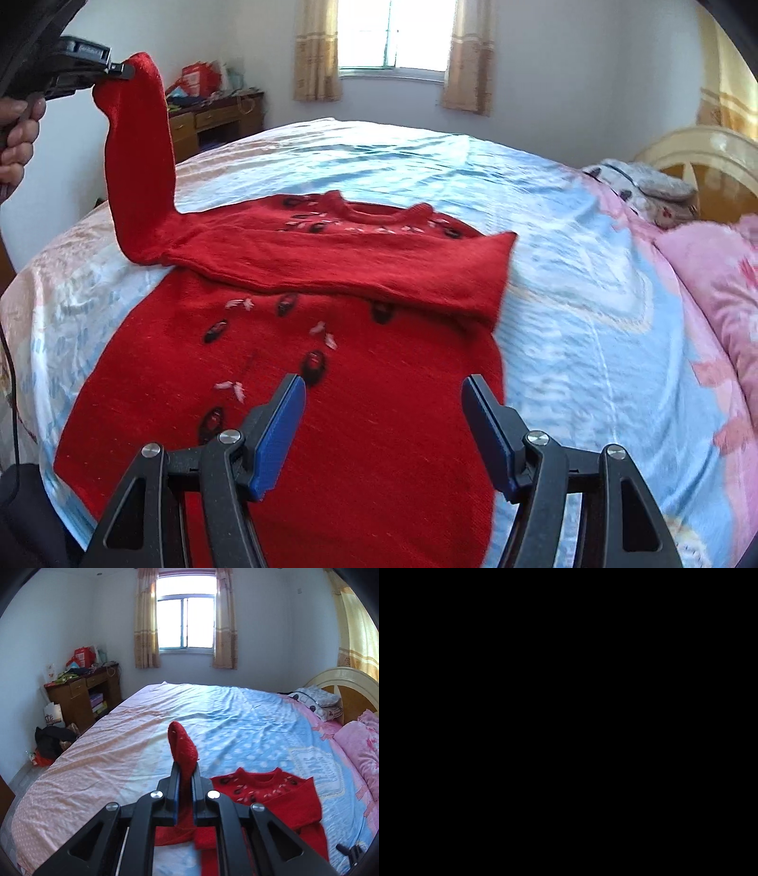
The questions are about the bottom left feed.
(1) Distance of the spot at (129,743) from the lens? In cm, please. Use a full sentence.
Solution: The z-distance from the camera to the spot at (129,743) is 54.9 cm.
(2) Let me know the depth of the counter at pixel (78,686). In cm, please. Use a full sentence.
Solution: The estimated depth of the counter at pixel (78,686) from the camera is 131.2 cm.
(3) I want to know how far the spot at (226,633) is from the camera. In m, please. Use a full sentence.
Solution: In camera coordinates, the spot at (226,633) has a depth of 1.601 m.
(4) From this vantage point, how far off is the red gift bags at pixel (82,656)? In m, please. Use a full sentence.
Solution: The z-distance from the camera to the red gift bags at pixel (82,656) is 1.540 m.
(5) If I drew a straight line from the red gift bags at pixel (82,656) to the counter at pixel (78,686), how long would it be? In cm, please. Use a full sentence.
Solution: As the crow flies, the red gift bags at pixel (82,656) to the counter at pixel (78,686) is 66.2 cm.
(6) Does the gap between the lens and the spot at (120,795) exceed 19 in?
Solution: Nope
